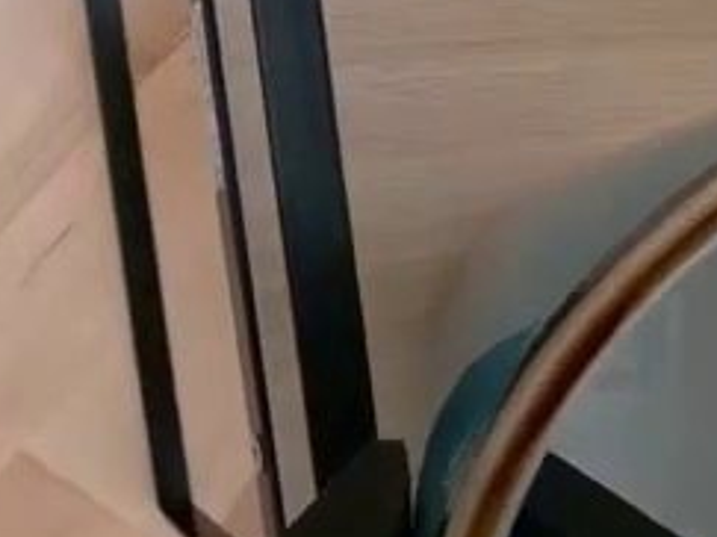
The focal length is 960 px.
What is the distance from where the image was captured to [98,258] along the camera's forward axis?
307mm

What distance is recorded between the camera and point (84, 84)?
30.8 centimetres

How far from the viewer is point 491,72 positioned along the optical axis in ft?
0.606

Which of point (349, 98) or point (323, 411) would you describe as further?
point (349, 98)

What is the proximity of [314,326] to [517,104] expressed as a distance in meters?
0.068

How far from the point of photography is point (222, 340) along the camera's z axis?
320 mm

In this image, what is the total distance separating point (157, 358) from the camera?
0.312 metres

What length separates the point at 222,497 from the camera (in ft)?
1.042

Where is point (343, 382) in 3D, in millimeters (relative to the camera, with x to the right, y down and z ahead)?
(-2, 18, 148)

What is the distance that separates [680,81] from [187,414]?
0.189 m

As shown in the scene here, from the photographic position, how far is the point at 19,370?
298 millimetres

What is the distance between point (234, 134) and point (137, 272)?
15.6 cm

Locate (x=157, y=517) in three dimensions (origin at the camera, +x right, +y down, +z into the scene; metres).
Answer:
(-0.066, 0.082, 0.311)

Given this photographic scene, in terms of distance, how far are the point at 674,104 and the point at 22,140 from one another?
19.9 centimetres

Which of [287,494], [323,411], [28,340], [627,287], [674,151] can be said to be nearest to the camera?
[627,287]

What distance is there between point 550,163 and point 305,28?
0.210ft

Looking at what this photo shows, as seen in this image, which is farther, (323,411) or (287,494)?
(287,494)

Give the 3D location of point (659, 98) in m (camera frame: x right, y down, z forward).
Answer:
(0.062, -0.035, 0.199)

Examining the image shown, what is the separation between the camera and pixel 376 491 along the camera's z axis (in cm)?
8.8

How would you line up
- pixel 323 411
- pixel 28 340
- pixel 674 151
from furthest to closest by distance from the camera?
pixel 28 340 → pixel 674 151 → pixel 323 411

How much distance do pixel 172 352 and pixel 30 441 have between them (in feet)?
0.170

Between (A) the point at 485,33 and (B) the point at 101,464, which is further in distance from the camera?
(B) the point at 101,464

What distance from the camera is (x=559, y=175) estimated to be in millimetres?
190
